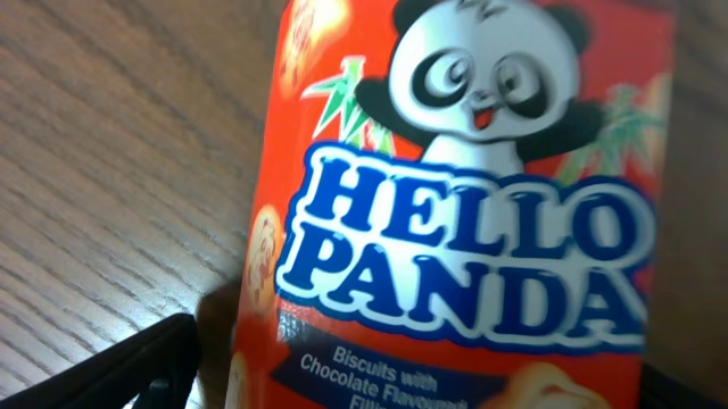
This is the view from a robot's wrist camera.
Q: What is the distance between the camera and the spot at pixel (48,153)?
(A) 17.3 centimeters
(B) 10.1 centimeters
(C) 29.7 centimeters
A: (B) 10.1 centimeters
Q: Please tell me the depth of the spot at pixel (66,76) as seen from the camera.
(A) 5.3 centimeters
(B) 19.9 centimeters
(C) 10.2 centimeters
(D) 38.6 centimeters
A: (C) 10.2 centimeters
Q: what depth is the spot at pixel (24,334) at
(A) 9.9 centimeters
(B) 19.0 centimeters
(C) 69.8 centimeters
(D) 36.4 centimeters
A: (A) 9.9 centimeters
Q: Tell me whether the spot at pixel (122,139) is closer to the camera than the spot at pixel (512,368).
(A) Yes
(B) No
A: (B) No
Q: please estimate depth for the spot at pixel (488,144)
(A) 3.0 centimeters
(B) 12.5 centimeters
(C) 6.1 centimeters
A: (C) 6.1 centimeters
